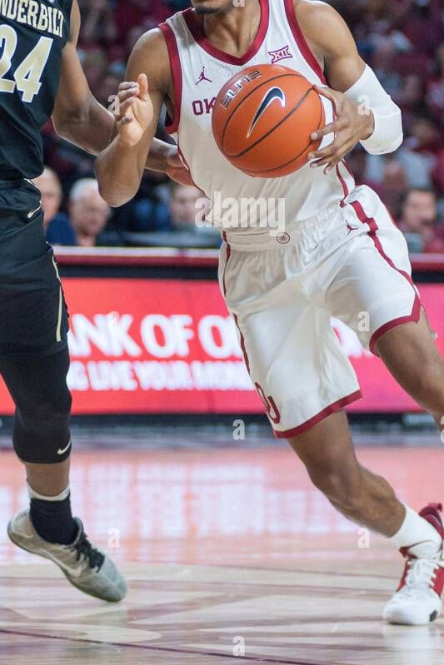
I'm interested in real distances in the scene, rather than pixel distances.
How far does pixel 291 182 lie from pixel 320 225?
170 mm

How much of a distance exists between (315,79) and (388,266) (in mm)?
664

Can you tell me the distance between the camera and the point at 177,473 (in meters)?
10.3

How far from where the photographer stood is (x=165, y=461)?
36.0ft

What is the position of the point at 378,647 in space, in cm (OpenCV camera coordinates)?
(42, 85, 495)

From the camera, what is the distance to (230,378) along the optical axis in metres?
12.4

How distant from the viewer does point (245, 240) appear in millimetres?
5879

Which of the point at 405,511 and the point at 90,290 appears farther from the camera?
the point at 90,290

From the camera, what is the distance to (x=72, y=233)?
12391 mm

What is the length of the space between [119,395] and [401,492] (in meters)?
3.50

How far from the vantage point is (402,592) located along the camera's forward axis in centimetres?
555

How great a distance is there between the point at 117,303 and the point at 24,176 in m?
6.65

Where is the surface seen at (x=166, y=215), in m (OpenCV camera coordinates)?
(-0.41, -0.86, 13.26)

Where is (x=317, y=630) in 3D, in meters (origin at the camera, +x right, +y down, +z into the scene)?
(0.28, 0.86, 5.28)

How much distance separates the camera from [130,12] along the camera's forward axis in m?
15.4

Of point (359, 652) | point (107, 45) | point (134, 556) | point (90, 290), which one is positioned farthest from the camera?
point (107, 45)

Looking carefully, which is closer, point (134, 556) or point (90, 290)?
point (134, 556)

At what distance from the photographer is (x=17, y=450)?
568 cm

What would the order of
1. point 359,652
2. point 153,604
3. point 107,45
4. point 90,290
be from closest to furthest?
point 359,652, point 153,604, point 90,290, point 107,45

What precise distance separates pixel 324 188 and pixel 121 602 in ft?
4.87

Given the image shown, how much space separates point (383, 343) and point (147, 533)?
8.27ft

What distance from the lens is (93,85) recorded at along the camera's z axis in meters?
13.9

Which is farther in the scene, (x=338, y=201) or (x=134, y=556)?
(x=134, y=556)
